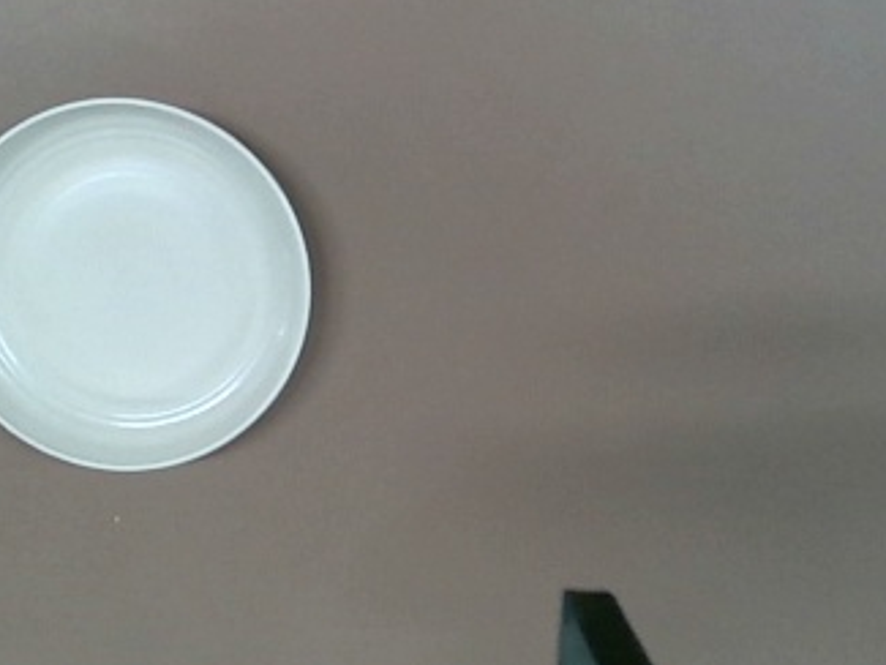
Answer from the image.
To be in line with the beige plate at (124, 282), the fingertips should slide 96 millimetres to the left.
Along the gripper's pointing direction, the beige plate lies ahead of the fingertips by 408 millimetres.
